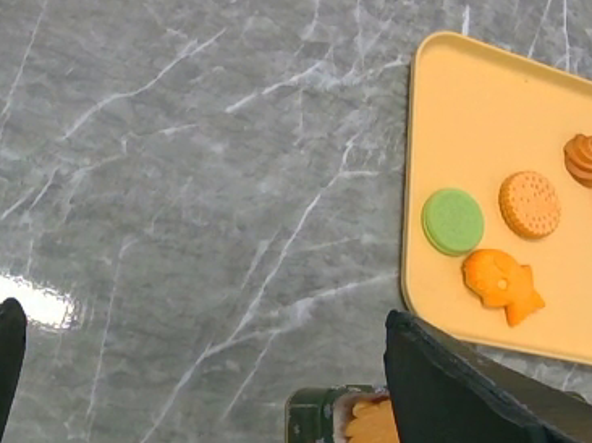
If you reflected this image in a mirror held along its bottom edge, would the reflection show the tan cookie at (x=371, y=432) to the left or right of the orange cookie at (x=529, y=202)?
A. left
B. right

A.

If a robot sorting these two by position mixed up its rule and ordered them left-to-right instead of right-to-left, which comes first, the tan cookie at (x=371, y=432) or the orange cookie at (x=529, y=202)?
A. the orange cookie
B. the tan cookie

B.

